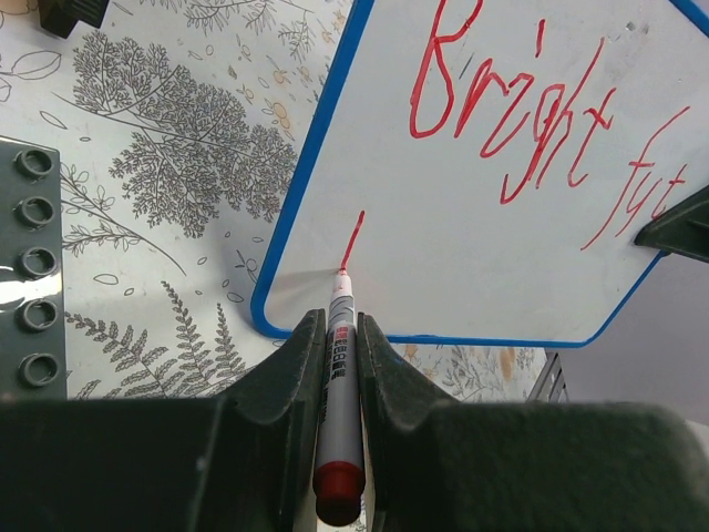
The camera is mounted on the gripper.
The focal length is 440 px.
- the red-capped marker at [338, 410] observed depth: 9.4 cm
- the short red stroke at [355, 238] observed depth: 20.3 cm
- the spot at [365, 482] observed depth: 8.1 cm
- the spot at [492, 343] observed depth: 30.4 cm
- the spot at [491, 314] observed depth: 28.3 cm
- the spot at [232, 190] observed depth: 21.6 cm
